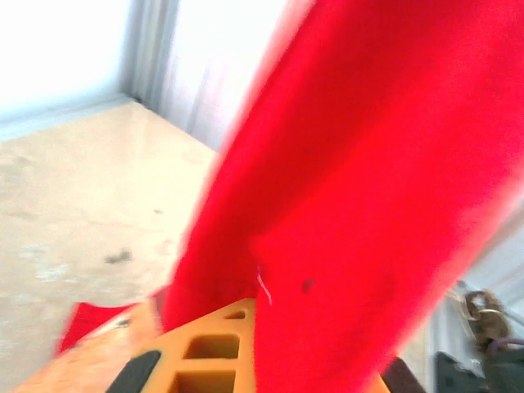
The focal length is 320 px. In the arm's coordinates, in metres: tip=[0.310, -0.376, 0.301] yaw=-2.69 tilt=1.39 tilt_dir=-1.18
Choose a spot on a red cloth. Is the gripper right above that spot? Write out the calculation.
Red cloth: at (368, 164)
Spot straight below the gripper: (261, 310)
Error right in the image ≈ 0.004 m
Error up in the image ≈ 0.000 m
Image right, in the arm's axes = (cos(yaw), sin(yaw)) = (cos(-2.69), sin(-2.69)) = (-0.900, -0.436)
Image up, in the arm's axes = (-sin(yaw), cos(yaw)) = (0.436, -0.900)
Move = error right × image right + error up × image up = 0.004 × (-0.900, -0.436) + 0.000 × (0.436, -0.900) = (-0.004, -0.002) m
Goal = tip + move = (0.310, -0.376) + (-0.004, -0.002) = (0.306, -0.378) m
Distance to move = √((-0.004)² + (-0.002)²) = 0.004 m
Lined up (within 0.02 m)? 0.004 < 0.02, so yes
